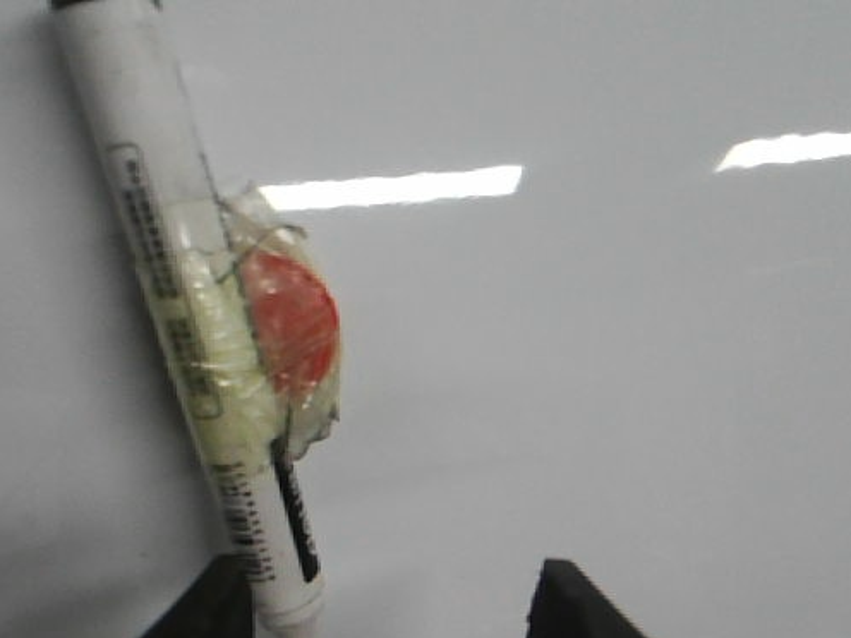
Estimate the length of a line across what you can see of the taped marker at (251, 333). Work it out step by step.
Real size ≈ 3.3 cm
Opposite edges: (163, 362), (334, 306)
Apparent size = sqrt((334 - 163)^2 + (362 - 306)^2) = 180 px
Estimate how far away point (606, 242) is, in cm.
17.5
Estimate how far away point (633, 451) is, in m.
0.19
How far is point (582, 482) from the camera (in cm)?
19.1
